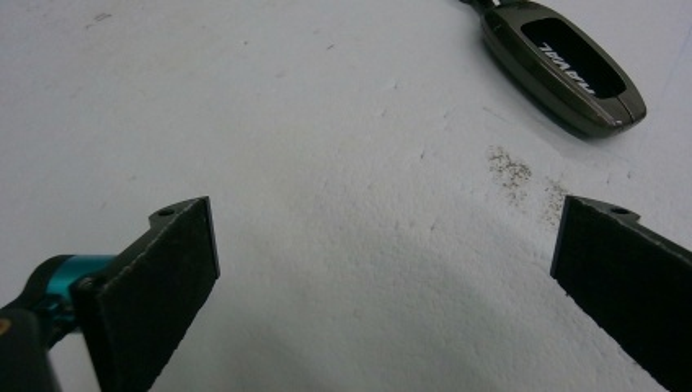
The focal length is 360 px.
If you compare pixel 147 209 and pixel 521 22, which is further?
pixel 521 22

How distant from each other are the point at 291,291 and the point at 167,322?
0.177 feet

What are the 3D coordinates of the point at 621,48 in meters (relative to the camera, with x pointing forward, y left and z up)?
(0.191, -0.150, 0.081)

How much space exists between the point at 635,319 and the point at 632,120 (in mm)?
111

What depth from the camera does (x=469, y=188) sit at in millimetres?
142

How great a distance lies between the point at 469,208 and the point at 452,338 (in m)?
0.050

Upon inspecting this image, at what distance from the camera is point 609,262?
0.249ft

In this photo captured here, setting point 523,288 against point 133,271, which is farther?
point 523,288

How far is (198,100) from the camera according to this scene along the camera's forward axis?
0.534 feet

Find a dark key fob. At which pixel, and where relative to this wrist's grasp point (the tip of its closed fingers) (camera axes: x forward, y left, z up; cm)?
(572, 75), offset (4.5, -9.3, 6.2)

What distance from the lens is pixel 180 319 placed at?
7.5 cm

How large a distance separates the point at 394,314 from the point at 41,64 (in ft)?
0.664

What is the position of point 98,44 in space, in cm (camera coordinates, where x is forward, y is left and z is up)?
(18.1, 12.7, 7.8)

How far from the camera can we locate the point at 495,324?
4.60 inches

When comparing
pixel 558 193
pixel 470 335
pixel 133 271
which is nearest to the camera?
pixel 133 271

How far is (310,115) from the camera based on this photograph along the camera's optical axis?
160 millimetres

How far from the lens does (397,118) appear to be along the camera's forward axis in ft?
0.524

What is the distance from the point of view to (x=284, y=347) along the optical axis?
0.112 meters
